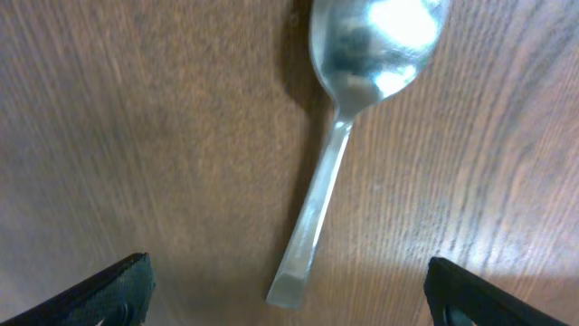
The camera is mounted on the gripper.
teleop check: sideways distance from claw to the spoon at (373, 35)?
(A) left by 28 mm
(B) right by 28 mm
Answer: (B)
Which one, up or down in the camera frame, makes the tool point straight at the spoon at (373, 35)?
(A) up
(B) down
Answer: (A)
Compute the depth of the spoon at (373, 35) in camera coordinates.
(A) 94 mm
(B) 182 mm
(C) 355 mm
Answer: (A)
